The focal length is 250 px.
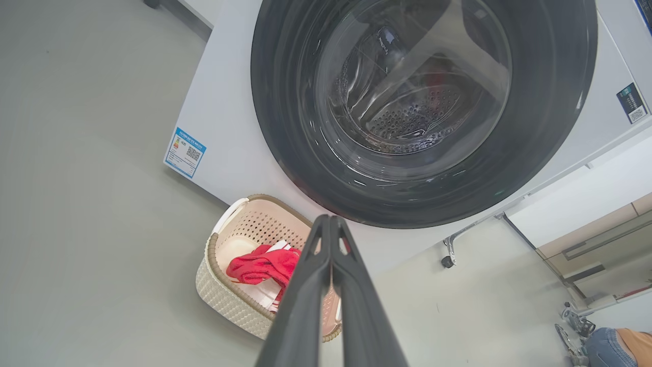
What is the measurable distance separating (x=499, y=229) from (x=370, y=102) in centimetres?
278.8

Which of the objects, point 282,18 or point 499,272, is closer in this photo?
point 282,18

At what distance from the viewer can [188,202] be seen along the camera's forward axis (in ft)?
1.768

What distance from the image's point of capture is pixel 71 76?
538 millimetres

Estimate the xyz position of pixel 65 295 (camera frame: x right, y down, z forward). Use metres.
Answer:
(-0.365, 0.160, 0.330)

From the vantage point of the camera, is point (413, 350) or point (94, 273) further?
point (413, 350)

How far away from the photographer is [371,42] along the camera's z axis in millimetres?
370

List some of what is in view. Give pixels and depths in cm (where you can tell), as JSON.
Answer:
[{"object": "door", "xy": [286, 128], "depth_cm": 40.4}, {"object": "person", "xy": [619, 346]}]

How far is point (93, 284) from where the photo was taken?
359 millimetres

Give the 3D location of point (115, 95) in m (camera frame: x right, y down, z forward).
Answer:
(-0.510, -0.209, 0.584)

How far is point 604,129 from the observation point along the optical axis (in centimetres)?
34.5

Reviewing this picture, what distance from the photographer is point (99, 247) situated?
390mm

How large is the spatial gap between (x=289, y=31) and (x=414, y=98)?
21.9 cm

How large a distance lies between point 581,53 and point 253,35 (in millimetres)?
409

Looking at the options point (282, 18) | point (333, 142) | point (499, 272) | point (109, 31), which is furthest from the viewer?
point (499, 272)

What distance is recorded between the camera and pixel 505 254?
2.059 meters

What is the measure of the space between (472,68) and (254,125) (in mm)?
356

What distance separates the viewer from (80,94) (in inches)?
20.74
